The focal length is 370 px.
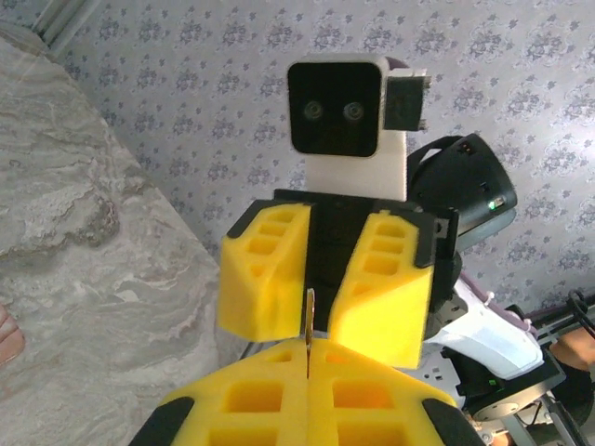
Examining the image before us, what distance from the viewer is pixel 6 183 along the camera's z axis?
1.525 feet

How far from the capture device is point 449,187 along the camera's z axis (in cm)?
22.6

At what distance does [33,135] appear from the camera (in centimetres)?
54.4

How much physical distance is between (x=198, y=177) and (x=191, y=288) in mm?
246

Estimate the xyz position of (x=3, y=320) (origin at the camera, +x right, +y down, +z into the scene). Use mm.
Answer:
(-250, 81, 301)

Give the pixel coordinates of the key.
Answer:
(309, 319)

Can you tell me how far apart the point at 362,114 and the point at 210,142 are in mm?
625

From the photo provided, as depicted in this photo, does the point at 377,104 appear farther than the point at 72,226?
No

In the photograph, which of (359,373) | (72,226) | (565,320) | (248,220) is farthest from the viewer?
(565,320)

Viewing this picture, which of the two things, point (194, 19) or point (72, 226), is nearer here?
point (72, 226)

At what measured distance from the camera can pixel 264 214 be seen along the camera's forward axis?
0.150 m

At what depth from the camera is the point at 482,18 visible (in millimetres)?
584

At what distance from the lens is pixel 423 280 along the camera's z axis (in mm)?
112

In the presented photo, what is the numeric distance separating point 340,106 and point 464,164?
0.106m

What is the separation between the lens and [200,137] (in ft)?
2.422

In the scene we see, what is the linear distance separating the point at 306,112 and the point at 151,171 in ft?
2.290

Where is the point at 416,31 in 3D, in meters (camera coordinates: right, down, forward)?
(0.193, -0.324, 0.608)

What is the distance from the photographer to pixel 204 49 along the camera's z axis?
689mm
